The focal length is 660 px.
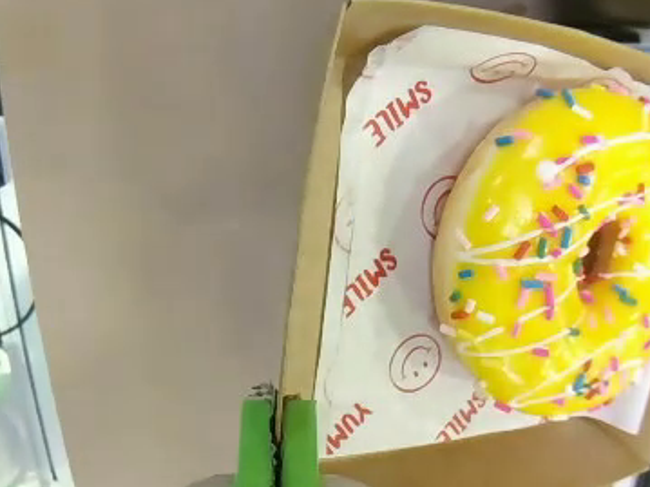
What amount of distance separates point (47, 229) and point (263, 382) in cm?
19.6

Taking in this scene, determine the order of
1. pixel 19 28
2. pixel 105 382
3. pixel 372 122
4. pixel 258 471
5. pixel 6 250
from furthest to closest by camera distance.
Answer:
pixel 6 250 → pixel 105 382 → pixel 19 28 → pixel 372 122 → pixel 258 471

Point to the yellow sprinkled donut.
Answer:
(576, 279)

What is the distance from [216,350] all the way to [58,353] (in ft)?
0.413

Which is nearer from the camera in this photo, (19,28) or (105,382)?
(19,28)

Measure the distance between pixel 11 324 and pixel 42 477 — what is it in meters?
0.195

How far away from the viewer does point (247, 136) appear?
43.1 cm

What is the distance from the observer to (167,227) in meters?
0.447

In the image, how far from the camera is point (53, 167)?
0.435 m

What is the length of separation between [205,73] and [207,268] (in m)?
0.136

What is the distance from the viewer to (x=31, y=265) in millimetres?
454

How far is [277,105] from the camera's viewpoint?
42.5 cm

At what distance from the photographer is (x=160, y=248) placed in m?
0.452

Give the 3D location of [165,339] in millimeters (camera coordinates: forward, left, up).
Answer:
(470, 117, -71)

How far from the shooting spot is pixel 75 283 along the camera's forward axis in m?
0.458

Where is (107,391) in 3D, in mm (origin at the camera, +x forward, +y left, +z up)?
(482, 168, -116)

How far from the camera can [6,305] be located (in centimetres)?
62.0

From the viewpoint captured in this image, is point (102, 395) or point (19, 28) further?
point (102, 395)
